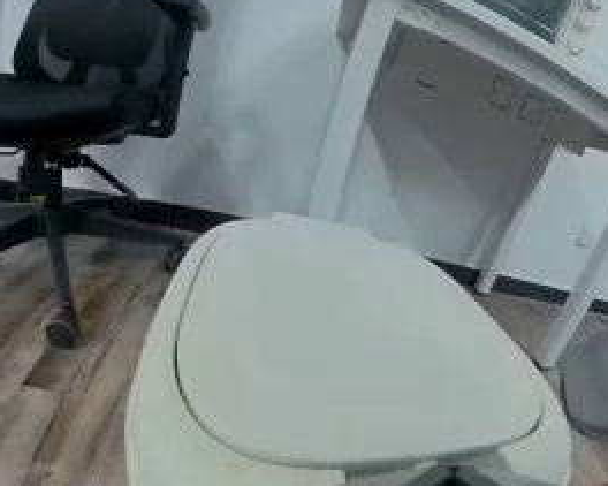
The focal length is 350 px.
**Question:** Is the distance from the camera to pixel (x=187, y=123) smaller than the distance from the camera to the white desk @ (x=498, y=40)? Answer yes or no.
**Answer:** no

**Question:** What distance separates pixel (x=171, y=139) from the camera? Reply in plain English.
**Answer:** The depth is 1.184 m.

**Question:** So how far is the white desk @ (x=498, y=40) from pixel (x=171, y=139)? Reply in plain English.
**Answer:** Around 0.997 m, point to point.

**Question:** how far away is pixel (x=143, y=199) from the camera in this shot
Reply in plain English.
**Answer:** Maybe 1.252 m.

**Question:** Give me the range from the camera to pixel (x=583, y=353). Reply in plain English.
**Answer:** Pixel (x=583, y=353) sits about 0.060 m away.

**Question:** Is the gap between the camera and pixel (x=383, y=173) smaller than 1.6 m? Answer yes or no.
**Answer:** yes

**Question:** What's the camera's distance to pixel (x=408, y=169)? Reply in plain English.
**Answer:** Estimated at 1.181 m.

**Question:** How far off is pixel (x=408, y=169) from pixel (x=143, y=199)? Reply in plain English.
**Answer:** It's about 0.906 m.

